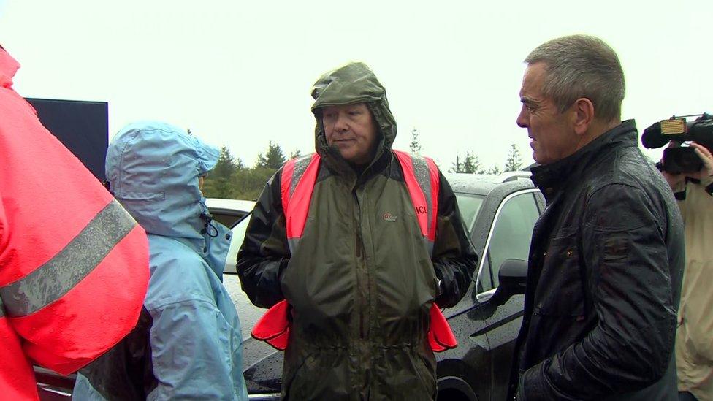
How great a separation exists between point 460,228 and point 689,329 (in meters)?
1.23

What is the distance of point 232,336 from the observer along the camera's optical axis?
221cm

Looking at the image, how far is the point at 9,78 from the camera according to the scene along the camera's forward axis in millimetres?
1239

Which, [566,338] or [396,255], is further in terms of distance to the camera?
[396,255]

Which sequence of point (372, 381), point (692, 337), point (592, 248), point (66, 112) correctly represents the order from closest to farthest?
point (592, 248)
point (372, 381)
point (692, 337)
point (66, 112)

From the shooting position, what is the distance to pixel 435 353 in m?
3.01

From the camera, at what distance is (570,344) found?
1.78 meters

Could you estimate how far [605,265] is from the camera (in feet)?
5.37

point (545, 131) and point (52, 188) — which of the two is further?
point (545, 131)

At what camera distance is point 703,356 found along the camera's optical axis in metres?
2.85

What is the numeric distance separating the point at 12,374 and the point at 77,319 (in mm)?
149

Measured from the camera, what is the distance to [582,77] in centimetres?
183

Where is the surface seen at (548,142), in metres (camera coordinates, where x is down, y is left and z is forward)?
(-0.19, -0.61, 1.94)

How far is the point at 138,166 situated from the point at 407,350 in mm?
1213

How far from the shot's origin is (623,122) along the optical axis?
6.16 ft

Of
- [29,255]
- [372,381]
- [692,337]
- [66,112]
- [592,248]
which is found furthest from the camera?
[66,112]

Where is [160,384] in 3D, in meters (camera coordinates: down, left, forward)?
(0.58, 0.62, 1.92)

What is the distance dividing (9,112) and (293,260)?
137 centimetres

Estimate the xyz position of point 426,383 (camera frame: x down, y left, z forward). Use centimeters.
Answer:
(72, -28, 240)

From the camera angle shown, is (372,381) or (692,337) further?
(692,337)

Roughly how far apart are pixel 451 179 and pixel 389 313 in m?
2.09

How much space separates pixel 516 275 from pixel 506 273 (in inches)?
2.0

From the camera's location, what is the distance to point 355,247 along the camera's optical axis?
7.84 ft
